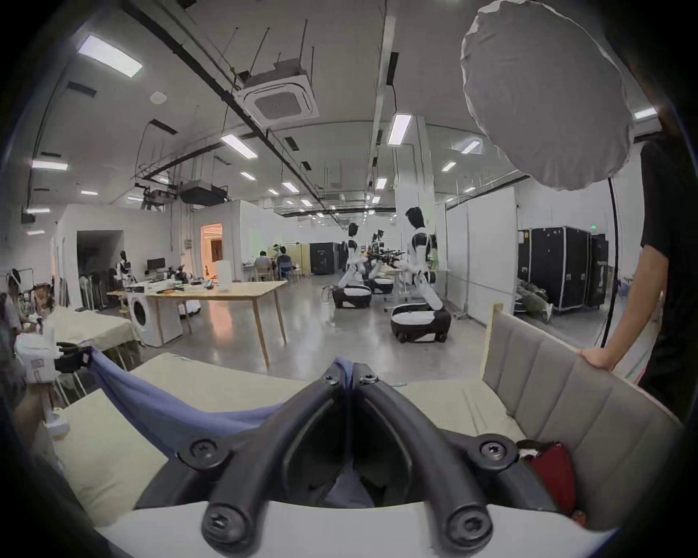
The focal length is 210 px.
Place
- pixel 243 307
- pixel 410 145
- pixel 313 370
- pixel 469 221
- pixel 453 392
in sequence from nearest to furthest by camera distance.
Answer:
pixel 453 392 → pixel 313 370 → pixel 469 221 → pixel 243 307 → pixel 410 145

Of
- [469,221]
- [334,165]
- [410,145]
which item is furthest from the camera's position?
[334,165]

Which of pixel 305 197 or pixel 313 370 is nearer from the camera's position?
pixel 313 370

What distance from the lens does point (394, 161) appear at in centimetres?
540.1

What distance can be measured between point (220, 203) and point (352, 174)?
5572 mm

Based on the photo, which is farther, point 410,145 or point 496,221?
point 410,145

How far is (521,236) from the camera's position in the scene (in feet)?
10.358

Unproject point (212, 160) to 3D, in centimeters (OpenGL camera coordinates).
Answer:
(-537.1, 467.8, -608.8)

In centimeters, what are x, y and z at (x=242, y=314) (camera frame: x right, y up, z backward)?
(-212.5, -69.0, -371.9)

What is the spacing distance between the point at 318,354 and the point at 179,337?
2.219 meters

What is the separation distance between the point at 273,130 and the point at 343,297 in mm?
5742

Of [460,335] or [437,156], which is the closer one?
[460,335]

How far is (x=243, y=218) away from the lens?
645.4 cm

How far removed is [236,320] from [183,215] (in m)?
5.805

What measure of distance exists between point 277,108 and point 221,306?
164.97 inches

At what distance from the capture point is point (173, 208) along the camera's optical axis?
558.2 centimetres

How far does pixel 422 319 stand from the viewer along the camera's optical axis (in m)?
2.164

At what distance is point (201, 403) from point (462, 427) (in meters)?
1.071

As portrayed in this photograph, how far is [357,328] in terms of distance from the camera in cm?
287.4

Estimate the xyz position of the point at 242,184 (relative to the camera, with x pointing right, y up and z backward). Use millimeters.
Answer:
(-4750, 4242, -7761)

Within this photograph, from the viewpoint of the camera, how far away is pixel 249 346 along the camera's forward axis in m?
2.321

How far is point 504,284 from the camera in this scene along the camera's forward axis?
1.989 meters

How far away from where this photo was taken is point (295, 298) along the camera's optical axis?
484.9 cm
